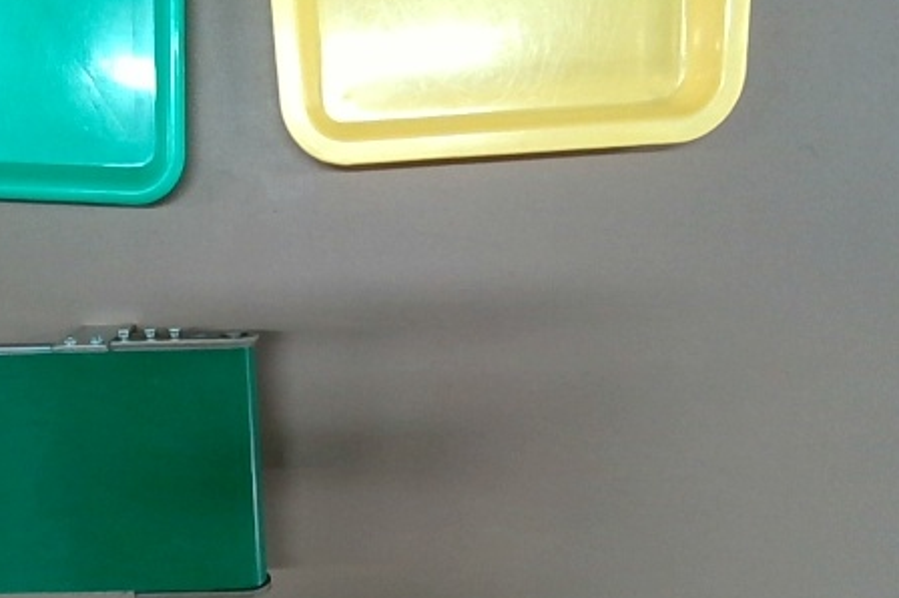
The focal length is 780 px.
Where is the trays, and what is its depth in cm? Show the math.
Position in the image: (510, 119)
Edge pixels: (273, 28), (747, 28)
Size in pixels = 747 - 273 = 474 px
Real size ≈ 26.8 cm
Depth = focal length × real size / size in pixels = 780 × 26.8 / 474 = 44.1 cm
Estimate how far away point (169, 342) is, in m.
0.43
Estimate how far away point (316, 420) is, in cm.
51.7
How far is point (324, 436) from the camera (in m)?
0.52
